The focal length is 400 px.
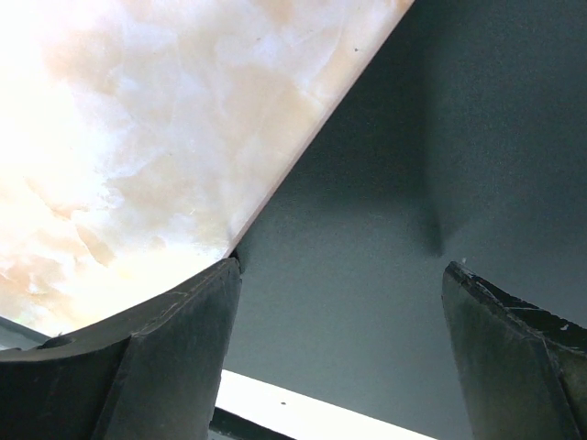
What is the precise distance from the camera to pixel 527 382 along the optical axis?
7.5 centimetres

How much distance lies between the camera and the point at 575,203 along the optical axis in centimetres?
13.8

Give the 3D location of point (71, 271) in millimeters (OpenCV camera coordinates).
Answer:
(-85, 20, 162)

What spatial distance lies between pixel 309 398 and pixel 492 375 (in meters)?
0.136

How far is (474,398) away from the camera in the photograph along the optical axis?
0.106 metres

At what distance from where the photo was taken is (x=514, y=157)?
5.04 inches

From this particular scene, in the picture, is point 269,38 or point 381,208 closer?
point 269,38

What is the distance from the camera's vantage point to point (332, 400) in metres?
0.211

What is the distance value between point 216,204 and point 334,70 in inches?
2.43

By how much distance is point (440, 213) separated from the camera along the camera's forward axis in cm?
14.2

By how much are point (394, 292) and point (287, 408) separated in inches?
3.89

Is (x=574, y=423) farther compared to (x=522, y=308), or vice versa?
(x=522, y=308)

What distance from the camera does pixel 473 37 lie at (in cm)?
10.7

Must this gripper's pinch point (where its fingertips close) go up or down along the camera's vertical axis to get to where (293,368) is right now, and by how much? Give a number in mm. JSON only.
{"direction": "down", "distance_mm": 54}

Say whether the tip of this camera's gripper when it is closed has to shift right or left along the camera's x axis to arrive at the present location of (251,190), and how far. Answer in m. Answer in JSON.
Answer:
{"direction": "left", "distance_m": 0.031}

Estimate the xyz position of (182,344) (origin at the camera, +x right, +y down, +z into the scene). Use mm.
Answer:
(-27, 31, 101)

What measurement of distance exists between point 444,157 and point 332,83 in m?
0.045

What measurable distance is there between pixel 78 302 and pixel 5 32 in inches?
4.04

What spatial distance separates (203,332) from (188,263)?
49 millimetres

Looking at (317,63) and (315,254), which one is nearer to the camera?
(317,63)

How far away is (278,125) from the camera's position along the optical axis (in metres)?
0.125

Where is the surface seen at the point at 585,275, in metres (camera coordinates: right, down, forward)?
(0.127, 0.024, 0.158)

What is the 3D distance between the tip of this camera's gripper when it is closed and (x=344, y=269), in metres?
0.011

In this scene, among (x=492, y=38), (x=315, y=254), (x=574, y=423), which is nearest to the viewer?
(x=574, y=423)

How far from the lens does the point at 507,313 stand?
0.291 ft

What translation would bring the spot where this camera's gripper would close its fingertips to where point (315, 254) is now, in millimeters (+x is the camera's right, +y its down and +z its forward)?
(-8, -6, 7)

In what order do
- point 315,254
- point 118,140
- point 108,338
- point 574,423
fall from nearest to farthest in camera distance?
point 574,423 < point 108,338 < point 118,140 < point 315,254
